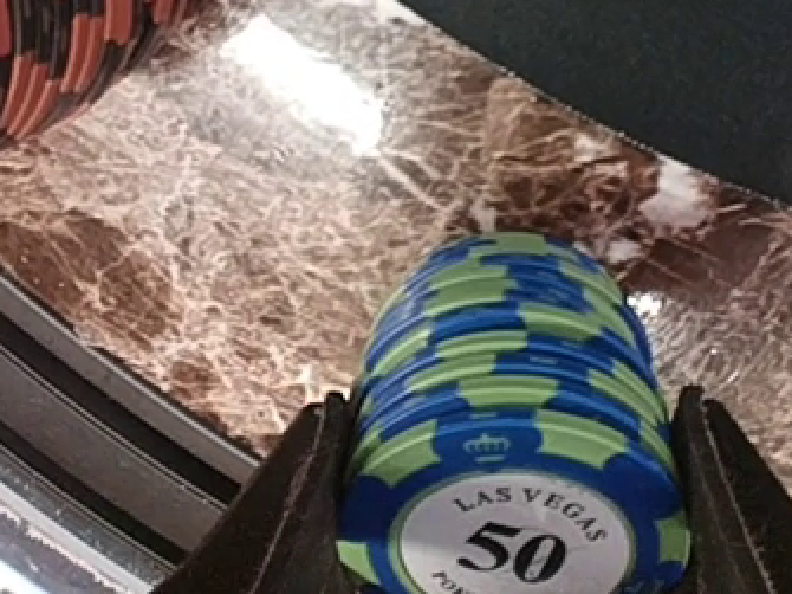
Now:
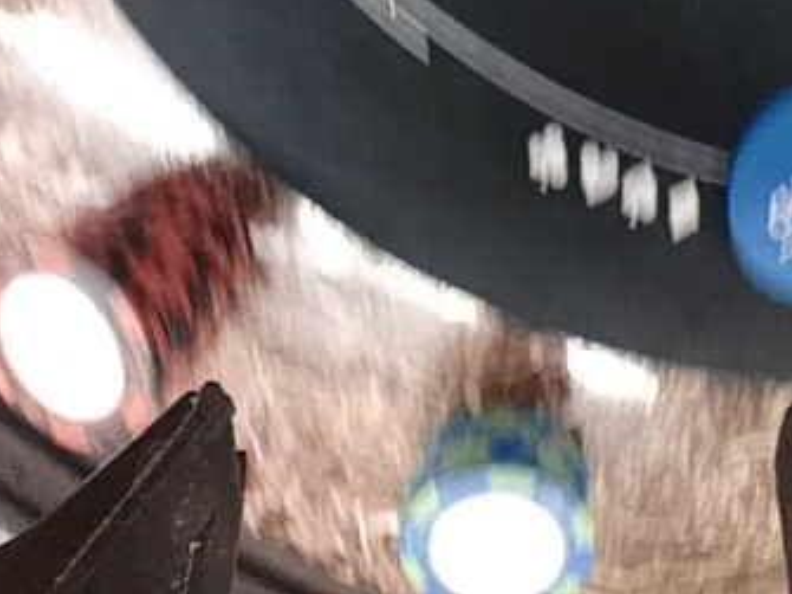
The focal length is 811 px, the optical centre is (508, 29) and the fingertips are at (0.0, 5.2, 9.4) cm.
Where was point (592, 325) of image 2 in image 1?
[667, 106]
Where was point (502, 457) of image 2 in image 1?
[523, 289]
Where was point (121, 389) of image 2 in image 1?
out of view
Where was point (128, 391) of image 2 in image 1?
out of view
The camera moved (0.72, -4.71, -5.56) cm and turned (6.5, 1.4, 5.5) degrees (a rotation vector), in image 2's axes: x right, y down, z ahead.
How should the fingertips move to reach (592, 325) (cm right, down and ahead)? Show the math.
Same point in image 1: (667, 106)
Lens distortion: too large to triangulate
Depth by eye: about 17.5 cm
Right of the camera: about 1.9 cm
Down from the camera: about 6.7 cm
Offset = (right, down, depth) - fingertips = (1.9, 6.7, 17.5) - (0.0, 5.2, 9.4) = (1.9, 1.5, 8.1) cm
Would closing now pinch that exact spot? no
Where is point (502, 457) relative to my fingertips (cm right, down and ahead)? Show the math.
Same point in image 1: (523, 289)
Lens distortion: too large to triangulate
Depth by eye: about 14.5 cm
Right of the camera: about -0.1 cm
Down from the camera: about 8.4 cm
Offset = (right, down, depth) - fingertips = (-0.1, 8.4, 14.5) - (0.0, 5.2, 9.4) = (-0.1, 3.2, 5.1) cm
Would closing now pinch that exact spot? no
